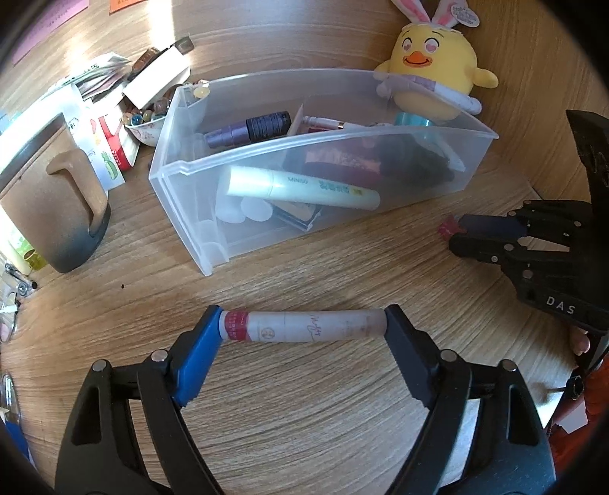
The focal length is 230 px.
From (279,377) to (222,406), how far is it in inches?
1.36

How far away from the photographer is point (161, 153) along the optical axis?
0.271ft

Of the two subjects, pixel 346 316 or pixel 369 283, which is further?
pixel 369 283

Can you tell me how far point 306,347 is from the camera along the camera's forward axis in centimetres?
11.5

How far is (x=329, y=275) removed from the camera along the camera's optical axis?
0.464 ft

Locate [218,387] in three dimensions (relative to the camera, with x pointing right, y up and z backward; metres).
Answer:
(-0.044, -0.072, -0.099)

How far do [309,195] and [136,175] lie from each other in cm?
21.3

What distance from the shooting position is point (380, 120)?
274mm

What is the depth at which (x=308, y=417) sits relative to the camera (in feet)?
0.304

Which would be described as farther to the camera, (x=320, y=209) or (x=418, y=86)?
(x=418, y=86)

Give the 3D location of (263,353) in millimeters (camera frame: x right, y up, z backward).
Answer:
(-21, -55, -112)

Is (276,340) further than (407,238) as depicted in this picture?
No

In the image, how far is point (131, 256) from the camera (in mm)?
144

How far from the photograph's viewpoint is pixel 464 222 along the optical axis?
15.7 cm

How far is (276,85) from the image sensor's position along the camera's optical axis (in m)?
0.196

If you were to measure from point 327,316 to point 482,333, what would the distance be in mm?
111

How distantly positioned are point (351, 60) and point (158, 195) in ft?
1.272
